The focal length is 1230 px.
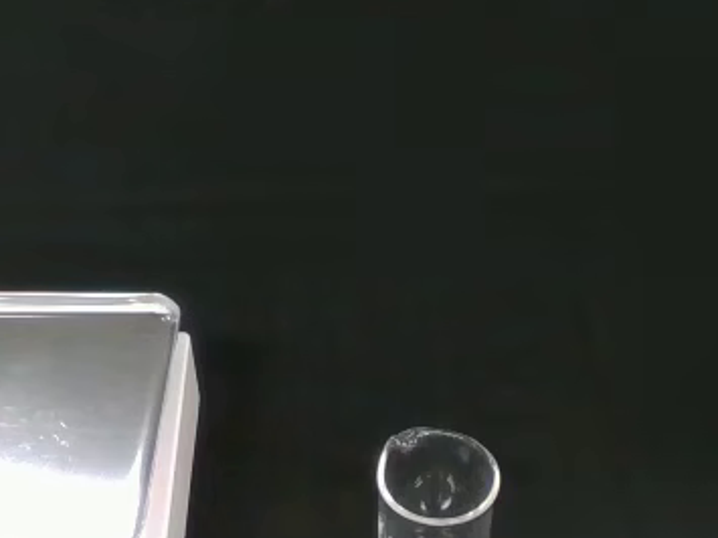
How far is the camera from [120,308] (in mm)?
609

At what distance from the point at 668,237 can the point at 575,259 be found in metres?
0.07

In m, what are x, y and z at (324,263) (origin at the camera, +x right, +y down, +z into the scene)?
(-0.021, -0.003, 0.750)

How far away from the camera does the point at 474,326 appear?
712mm

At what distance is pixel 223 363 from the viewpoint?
2.252ft

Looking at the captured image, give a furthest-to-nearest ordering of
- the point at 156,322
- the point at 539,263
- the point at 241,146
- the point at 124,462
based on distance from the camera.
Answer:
1. the point at 241,146
2. the point at 539,263
3. the point at 156,322
4. the point at 124,462

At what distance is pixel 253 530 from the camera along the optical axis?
602mm

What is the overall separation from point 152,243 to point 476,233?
0.661ft

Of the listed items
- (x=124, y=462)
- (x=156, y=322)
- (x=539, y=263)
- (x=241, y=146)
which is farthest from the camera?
(x=241, y=146)

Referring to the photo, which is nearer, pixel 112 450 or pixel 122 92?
pixel 112 450

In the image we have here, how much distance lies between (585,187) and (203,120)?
0.27 meters

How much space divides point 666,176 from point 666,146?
3.5 cm

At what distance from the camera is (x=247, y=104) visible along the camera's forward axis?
2.887 feet

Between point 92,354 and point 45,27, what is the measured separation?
1.461 ft

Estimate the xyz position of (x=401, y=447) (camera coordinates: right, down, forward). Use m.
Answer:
(0.019, 0.079, 0.547)

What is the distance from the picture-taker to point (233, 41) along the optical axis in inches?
37.13

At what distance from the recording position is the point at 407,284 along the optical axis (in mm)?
738

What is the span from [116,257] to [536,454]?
0.28 meters

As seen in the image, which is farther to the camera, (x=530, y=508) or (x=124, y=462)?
(x=530, y=508)

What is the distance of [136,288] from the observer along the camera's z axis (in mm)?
732

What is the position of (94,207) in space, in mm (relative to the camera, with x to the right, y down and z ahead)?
(-169, -40, 789)

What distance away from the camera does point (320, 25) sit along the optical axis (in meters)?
0.96

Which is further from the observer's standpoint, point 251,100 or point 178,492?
point 251,100
